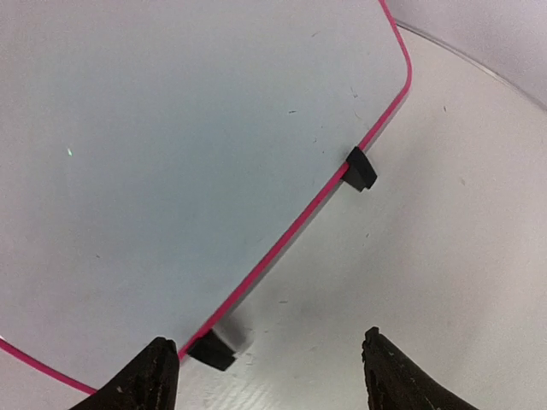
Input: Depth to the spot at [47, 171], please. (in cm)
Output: It's roughly 10.9 cm from the lens.
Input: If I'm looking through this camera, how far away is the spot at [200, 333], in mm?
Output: Maybe 179 mm.
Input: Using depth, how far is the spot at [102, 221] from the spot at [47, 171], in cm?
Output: Around 3.7 cm.
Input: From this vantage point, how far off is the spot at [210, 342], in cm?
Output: Looks like 16.9 cm.
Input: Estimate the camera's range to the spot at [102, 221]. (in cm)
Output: It's 13.0 cm away.
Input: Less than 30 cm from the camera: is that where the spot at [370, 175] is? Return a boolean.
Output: true
